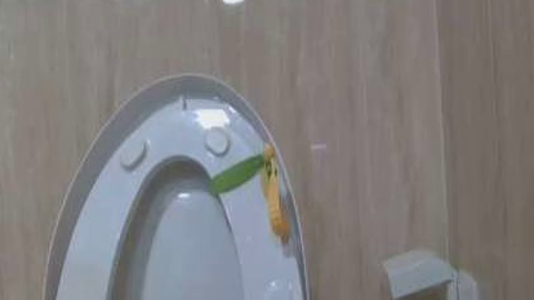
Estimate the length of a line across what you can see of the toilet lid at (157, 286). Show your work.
Actual size ≈ 38.3 cm
Endpoints: (44, 296), (305, 275)
Size in the image = √((305 - 44)² + (296 - 275)²) = 262 px
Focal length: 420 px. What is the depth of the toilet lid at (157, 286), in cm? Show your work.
Depth = focal length · actual size / size in the image = 420 · 38.3 / 262 = 61.4 cm
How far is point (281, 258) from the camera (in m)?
0.569
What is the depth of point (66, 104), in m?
0.924
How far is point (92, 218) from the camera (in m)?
0.627
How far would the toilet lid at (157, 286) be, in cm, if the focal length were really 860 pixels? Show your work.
Depth = focal length · actual size / size in the image = 860 · 38.3 / 262 = 125.7 cm
